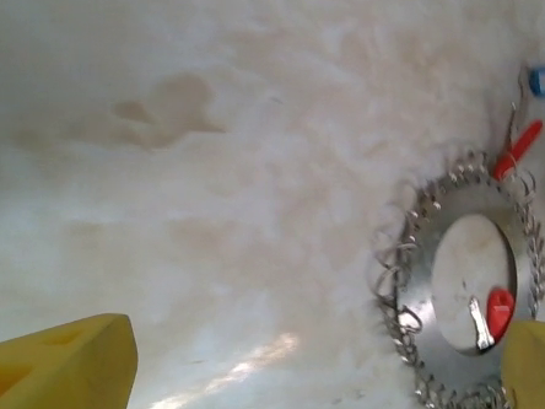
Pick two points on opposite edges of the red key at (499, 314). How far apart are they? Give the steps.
True span ~ 3.3 cm
Opposite edges: (495, 340), (503, 289)
Span in pixels = sqrt((503 - 495)**2 + (340 - 289)**2) = 52 px
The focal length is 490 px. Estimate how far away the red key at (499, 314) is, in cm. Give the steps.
Distance from the camera = focal length * true span / span in pixels = 490 * 3.3 / 52 = 31.1 cm
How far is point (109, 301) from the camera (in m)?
0.18
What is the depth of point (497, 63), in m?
0.34
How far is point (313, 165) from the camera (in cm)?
23.6
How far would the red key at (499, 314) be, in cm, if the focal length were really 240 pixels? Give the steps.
Distance from the camera = focal length * true span / span in pixels = 240 * 3.3 / 52 = 15.2 cm
